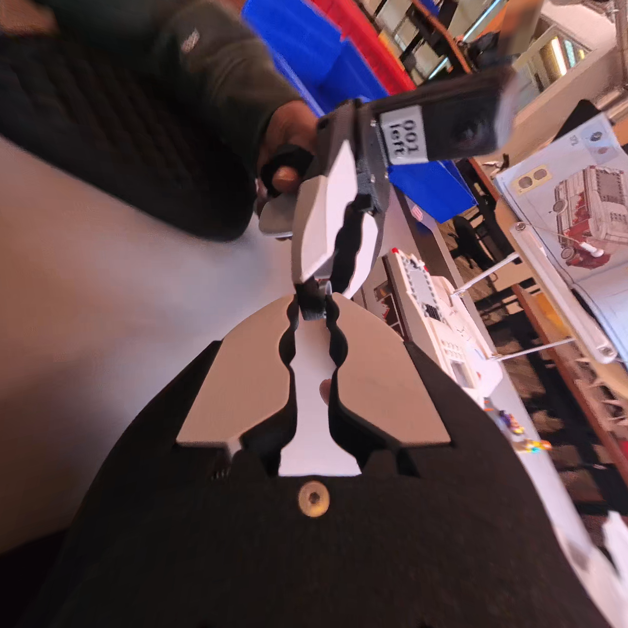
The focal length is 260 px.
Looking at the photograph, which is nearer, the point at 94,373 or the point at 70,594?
the point at 70,594

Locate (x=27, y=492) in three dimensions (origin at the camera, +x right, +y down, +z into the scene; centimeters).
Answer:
(-11.6, 7.2, 10.6)

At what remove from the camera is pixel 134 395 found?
0.143 metres

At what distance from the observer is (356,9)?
65.8cm

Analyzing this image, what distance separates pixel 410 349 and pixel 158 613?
0.273 ft

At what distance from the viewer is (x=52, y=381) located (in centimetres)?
12.5

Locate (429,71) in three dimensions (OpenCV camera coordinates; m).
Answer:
(1.799, -3.789, 4.111)

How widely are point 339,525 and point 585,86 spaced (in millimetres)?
5951

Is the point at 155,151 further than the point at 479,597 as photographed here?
Yes

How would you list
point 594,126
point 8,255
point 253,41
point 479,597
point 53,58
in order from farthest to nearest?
point 594,126 > point 253,41 > point 53,58 > point 8,255 > point 479,597

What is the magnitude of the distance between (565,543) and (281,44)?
88.8 cm

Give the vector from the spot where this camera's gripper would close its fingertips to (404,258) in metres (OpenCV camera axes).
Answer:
(0.094, -0.049, 0.127)

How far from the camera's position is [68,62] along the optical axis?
18.8 cm

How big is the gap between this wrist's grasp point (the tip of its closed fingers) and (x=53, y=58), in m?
0.247

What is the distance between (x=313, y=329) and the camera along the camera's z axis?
0.252 m

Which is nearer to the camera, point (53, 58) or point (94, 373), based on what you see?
point (94, 373)

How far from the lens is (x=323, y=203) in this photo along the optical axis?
0.434ft

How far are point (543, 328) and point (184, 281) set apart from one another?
5.675ft

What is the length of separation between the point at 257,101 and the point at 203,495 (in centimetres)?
26.8

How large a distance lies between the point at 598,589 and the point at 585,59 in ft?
18.891

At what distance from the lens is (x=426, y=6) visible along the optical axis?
2653mm

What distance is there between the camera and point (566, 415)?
128.8cm

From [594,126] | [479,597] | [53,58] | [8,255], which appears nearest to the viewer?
[479,597]

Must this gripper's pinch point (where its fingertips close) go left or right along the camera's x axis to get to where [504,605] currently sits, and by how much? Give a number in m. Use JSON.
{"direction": "right", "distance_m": 0.028}

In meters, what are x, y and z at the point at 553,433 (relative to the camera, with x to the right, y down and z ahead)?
(1.418, 0.706, 1.561)

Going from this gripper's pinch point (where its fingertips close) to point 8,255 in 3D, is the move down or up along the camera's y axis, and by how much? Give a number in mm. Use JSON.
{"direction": "up", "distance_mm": 22}

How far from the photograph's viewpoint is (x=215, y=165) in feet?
0.785
